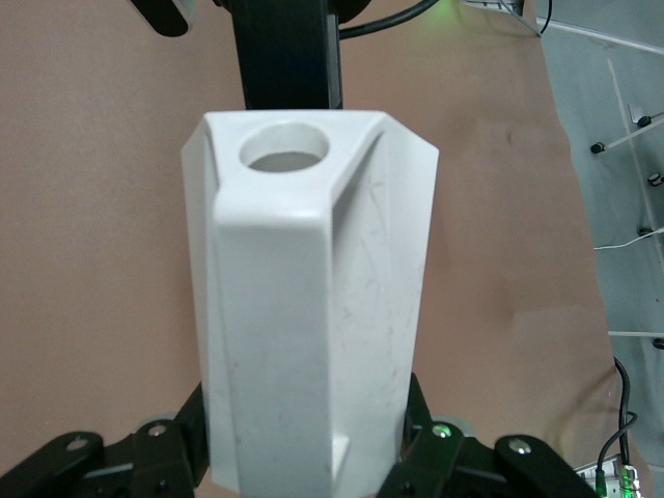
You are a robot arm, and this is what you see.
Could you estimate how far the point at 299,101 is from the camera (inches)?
6.4
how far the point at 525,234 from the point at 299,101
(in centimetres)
64.2
